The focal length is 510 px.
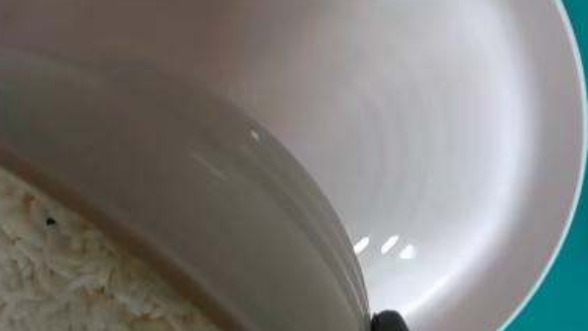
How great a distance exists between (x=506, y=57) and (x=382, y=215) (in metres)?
0.062

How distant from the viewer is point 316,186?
15.4 cm

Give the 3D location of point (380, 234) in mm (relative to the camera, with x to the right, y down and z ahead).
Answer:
(29, 22, 167)

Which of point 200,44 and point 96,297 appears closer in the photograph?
point 96,297

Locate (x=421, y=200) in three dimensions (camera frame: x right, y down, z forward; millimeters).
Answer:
(41, 11, 161)

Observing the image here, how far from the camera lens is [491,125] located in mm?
148

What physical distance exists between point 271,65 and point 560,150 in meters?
0.087

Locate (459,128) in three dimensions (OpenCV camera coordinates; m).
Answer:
(0.050, -0.011, 0.150)

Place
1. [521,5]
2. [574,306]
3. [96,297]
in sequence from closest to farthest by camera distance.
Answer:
[96,297] → [521,5] → [574,306]

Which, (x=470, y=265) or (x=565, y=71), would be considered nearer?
(x=565, y=71)

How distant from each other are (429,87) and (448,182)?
1.25 inches

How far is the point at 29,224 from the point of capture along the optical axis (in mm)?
92

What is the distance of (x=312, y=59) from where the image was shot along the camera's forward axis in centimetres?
14.4

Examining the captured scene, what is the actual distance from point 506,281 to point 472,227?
0.020m

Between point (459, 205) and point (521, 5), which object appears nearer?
point (521, 5)

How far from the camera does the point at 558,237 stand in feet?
0.484

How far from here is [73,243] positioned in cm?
9.1

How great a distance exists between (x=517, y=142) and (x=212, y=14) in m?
0.096

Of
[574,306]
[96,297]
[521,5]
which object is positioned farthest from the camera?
[574,306]

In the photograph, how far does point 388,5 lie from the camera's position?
0.136 meters

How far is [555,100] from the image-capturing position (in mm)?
136

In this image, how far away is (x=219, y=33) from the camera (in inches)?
5.61
